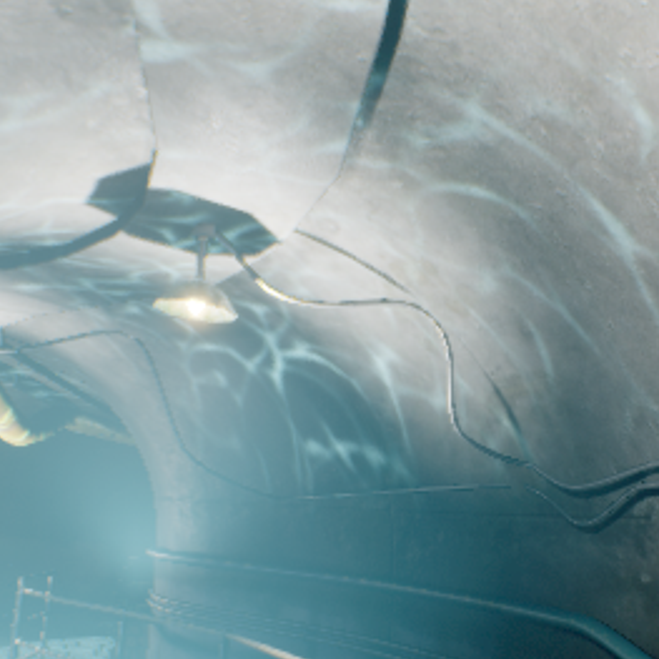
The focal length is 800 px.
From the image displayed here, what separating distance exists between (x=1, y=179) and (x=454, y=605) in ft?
12.5

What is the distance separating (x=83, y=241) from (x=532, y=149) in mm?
3579

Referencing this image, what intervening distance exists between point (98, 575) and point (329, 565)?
45.1ft

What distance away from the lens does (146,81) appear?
3611 mm

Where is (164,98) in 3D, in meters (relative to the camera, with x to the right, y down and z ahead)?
(-0.62, -0.90, 3.72)

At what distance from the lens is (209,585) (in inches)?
328

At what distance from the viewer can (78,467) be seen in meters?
19.0

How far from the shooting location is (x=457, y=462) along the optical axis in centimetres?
576

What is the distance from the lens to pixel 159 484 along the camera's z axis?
31.5ft

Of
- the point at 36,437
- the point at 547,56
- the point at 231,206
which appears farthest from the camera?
the point at 36,437

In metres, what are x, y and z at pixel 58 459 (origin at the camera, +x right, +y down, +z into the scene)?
(-5.53, 2.93, 18.49)

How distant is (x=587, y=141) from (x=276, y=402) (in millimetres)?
4859

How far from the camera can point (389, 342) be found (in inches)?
228

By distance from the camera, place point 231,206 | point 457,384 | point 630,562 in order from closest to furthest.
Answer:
point 630,562, point 231,206, point 457,384

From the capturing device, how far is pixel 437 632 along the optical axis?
19.4ft

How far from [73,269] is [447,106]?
3800 millimetres

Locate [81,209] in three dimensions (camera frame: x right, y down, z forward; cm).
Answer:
(-135, -63, 526)

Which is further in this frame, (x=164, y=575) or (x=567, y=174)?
(x=164, y=575)

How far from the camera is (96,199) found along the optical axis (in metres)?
5.10

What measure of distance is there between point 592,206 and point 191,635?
22.3ft

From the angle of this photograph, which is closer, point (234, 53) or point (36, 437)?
point (234, 53)

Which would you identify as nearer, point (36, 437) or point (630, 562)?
point (630, 562)

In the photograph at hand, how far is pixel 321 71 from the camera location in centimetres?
328
